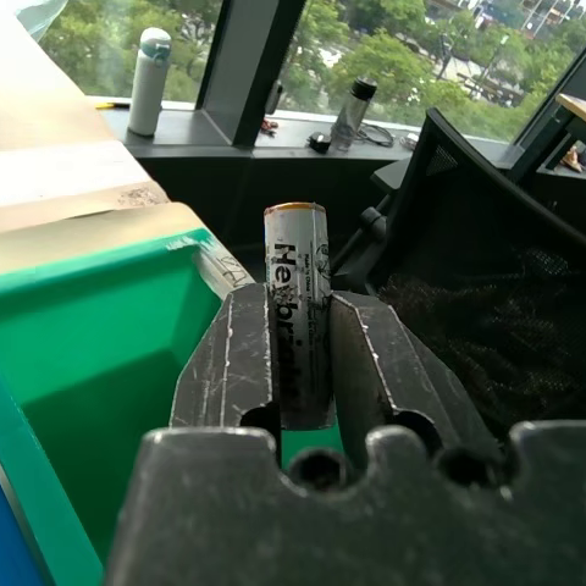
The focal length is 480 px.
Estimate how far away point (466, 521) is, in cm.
5.1
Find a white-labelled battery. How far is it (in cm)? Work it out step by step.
Position in the image: (294, 245)
Opposite edges: (294, 202), (307, 430)
Size in pixels = √((307 - 294)² + (430 - 202)²) = 228 px
Physical size ≈ 4.6 cm
Depth = focal length · physical size / size in pixels = 480 · 4.6 / 228 = 9.7 cm
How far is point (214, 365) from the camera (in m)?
0.069
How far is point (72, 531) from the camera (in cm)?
13.5
